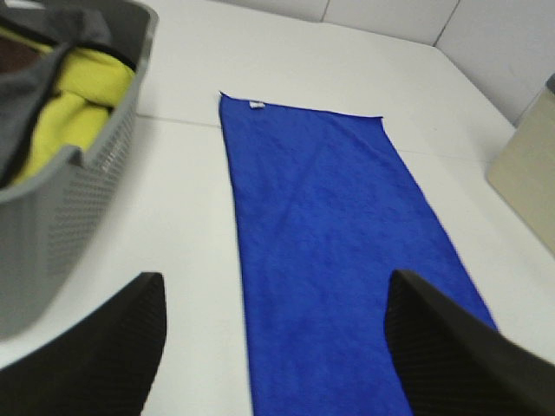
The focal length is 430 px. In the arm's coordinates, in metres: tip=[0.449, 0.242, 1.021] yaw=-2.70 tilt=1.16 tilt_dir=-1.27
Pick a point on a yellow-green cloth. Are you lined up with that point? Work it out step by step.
Yellow-green cloth: at (70, 113)
Going straight down, the gripper lands: below the image
Gap right in the image ≈ -0.145 m
Gap up in the image ≈ 0.295 m
Image right, in the arm's axes = (cos(yaw), sin(yaw)) = (cos(-2.70), sin(-2.70)) = (-0.904, -0.427)
Image up, in the arm's axes = (-sin(yaw), cos(yaw)) = (0.427, -0.904)
Move = gap right × image right + gap up × image up = -0.145 × (-0.904, -0.427) + 0.295 × (0.427, -0.904) = (0.257, -0.205) m
New position = tip + move = (0.449, 0.242) + (0.257, -0.205) = (0.706, 0.037) m
Distance to move = √(0.257² + (-0.205)²) = 0.329 m
Lined up (within 0.02 m)? 0.329 ≥ 0.02, so no
